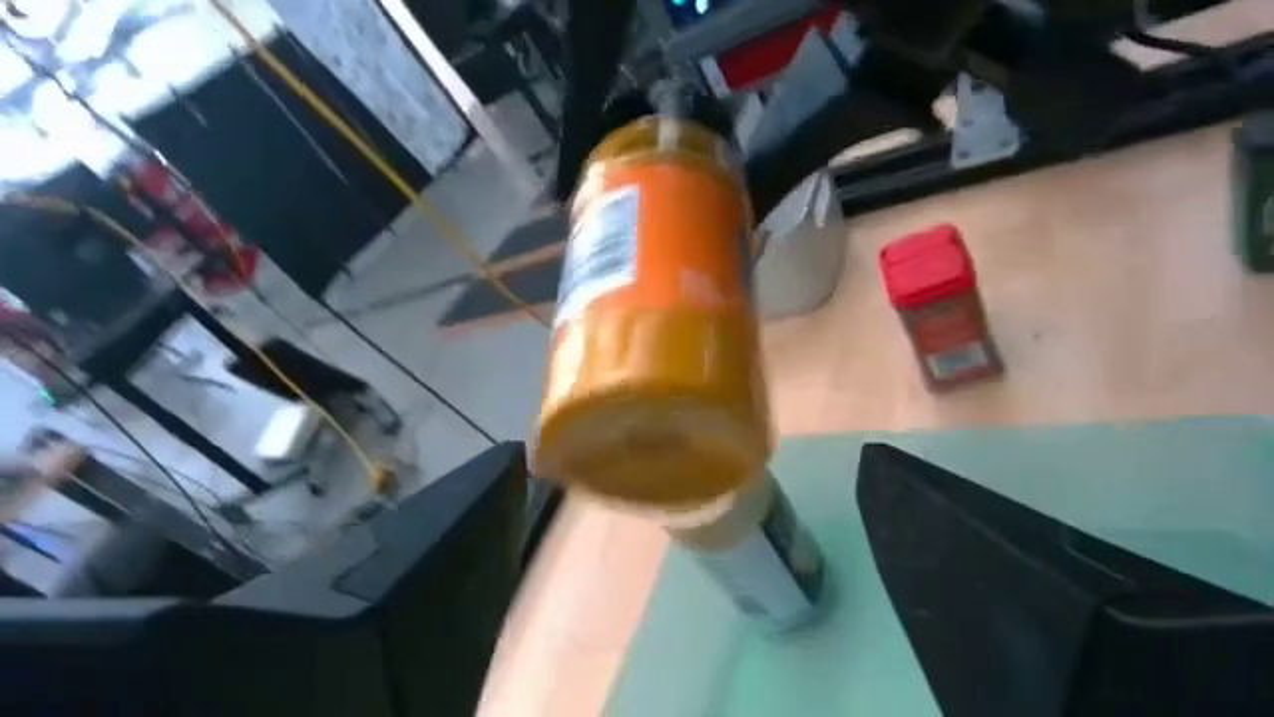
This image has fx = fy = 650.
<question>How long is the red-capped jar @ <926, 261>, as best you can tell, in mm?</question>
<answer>That's around 95 mm.</answer>
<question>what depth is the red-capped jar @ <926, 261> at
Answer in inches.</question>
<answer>15 in.</answer>
